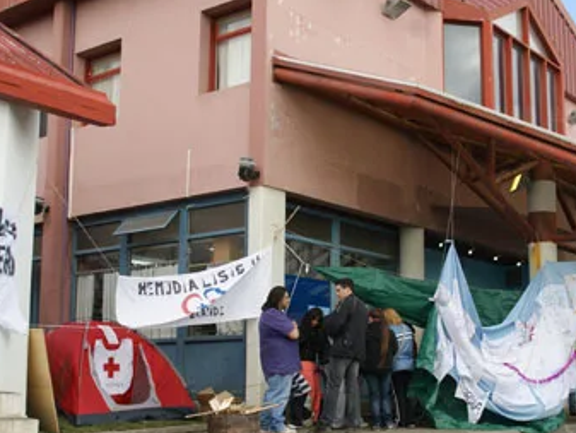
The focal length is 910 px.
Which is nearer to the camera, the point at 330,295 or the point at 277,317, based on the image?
the point at 277,317

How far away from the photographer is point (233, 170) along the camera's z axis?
13.4 meters

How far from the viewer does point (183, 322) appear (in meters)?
11.8

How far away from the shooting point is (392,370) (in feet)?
40.5

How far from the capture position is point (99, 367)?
11.5 metres

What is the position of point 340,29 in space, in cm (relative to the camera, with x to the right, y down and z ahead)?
(86, -300, 1480)

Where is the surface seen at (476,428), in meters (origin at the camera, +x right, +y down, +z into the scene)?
(2.64, 2.98, 12.49)

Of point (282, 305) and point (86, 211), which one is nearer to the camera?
point (282, 305)

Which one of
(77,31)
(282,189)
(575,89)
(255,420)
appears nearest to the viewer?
(255,420)

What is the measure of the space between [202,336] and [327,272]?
220cm

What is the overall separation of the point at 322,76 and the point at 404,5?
3.40 meters

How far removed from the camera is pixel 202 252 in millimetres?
13866

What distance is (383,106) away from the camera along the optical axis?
1415 centimetres

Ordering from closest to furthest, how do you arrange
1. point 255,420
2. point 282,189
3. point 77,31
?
point 255,420 → point 282,189 → point 77,31

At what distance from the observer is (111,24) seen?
15.8 metres

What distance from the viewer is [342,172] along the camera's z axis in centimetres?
1449

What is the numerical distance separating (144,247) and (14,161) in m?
5.99

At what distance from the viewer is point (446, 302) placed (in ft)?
41.6

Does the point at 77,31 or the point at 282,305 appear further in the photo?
the point at 77,31

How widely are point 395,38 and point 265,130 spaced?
4.19 metres

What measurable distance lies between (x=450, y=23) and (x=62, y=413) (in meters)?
10.5

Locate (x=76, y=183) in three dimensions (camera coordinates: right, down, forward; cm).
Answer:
(-358, -54, 1559)

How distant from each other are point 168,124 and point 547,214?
6511 mm
